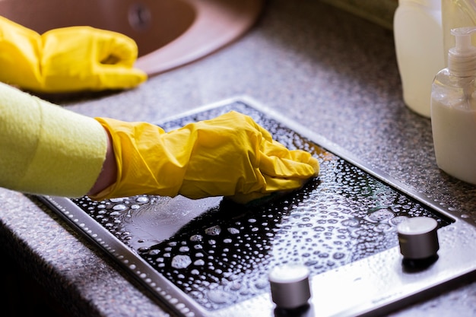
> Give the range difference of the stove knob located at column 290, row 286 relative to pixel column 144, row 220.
-0.23 m
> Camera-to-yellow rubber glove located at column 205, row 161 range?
1.35 m
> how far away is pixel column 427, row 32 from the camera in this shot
1.55 m
